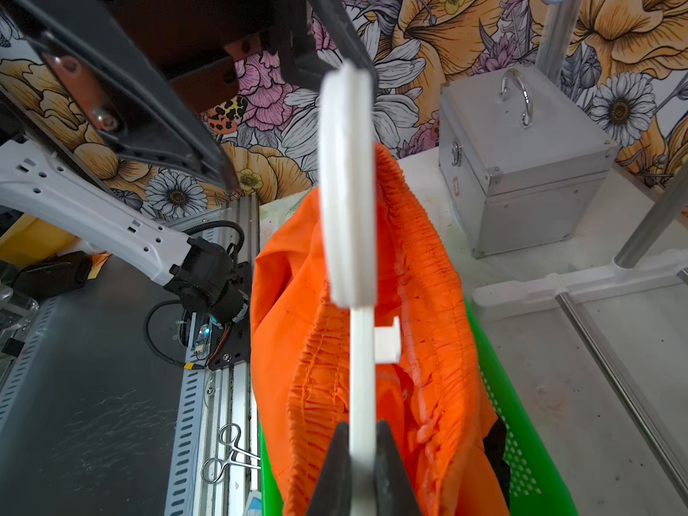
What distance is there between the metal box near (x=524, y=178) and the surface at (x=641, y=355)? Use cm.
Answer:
25.7cm
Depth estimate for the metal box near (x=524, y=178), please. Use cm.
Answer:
36.3cm
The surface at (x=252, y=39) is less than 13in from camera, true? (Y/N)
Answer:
Y
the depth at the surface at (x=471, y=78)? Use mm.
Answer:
496mm
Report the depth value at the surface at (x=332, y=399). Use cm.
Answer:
17.1cm
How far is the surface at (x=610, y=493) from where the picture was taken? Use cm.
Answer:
27.8cm
